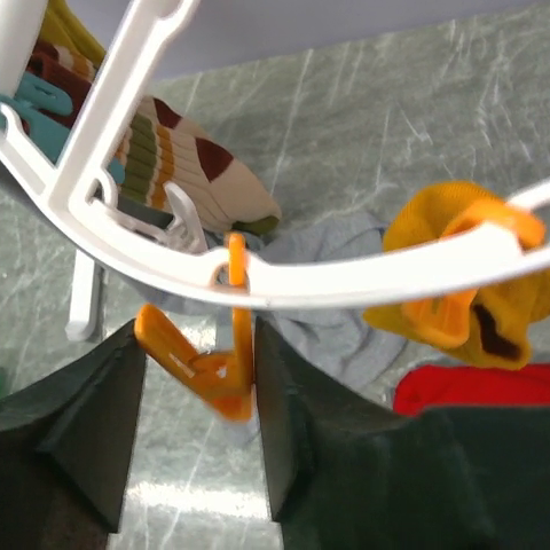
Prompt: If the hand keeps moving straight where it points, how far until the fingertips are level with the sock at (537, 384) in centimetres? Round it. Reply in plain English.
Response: Depth-wise, along the approach, the sock at (537, 384) lies in front of the fingers by 9 cm.

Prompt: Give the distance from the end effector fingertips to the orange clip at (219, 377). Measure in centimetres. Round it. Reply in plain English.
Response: The distance separating the orange clip at (219, 377) from the fingertips is 2 cm.

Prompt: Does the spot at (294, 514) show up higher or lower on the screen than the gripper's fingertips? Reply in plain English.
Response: The spot at (294, 514) is lower in the picture.

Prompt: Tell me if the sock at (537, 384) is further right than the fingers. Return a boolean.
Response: True

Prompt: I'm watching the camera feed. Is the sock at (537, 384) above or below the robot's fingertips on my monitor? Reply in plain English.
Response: In the image, the sock at (537, 384) is below the robot's fingertips.

